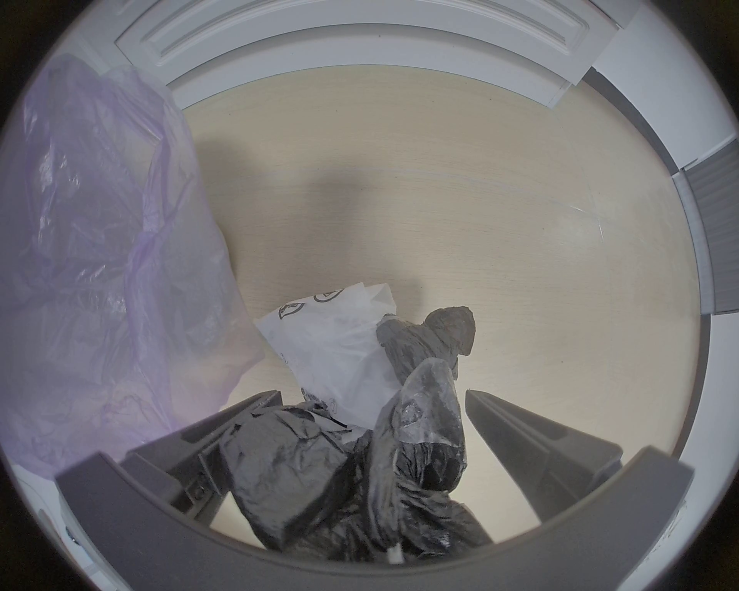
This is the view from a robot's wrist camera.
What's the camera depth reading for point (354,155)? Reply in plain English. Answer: Somewhere near 7.7 inches.
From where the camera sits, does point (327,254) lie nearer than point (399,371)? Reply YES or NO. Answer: NO
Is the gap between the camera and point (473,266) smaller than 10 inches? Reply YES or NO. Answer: YES
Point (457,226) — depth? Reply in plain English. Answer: 7.4 inches or so.
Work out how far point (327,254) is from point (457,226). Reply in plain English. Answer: About 5.2 inches.
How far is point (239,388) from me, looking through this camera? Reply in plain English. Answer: Its depth is about 6.8 inches.
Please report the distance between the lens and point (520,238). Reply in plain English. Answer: The depth is 7.3 inches.
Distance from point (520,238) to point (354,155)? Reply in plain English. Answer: Around 8.2 inches.
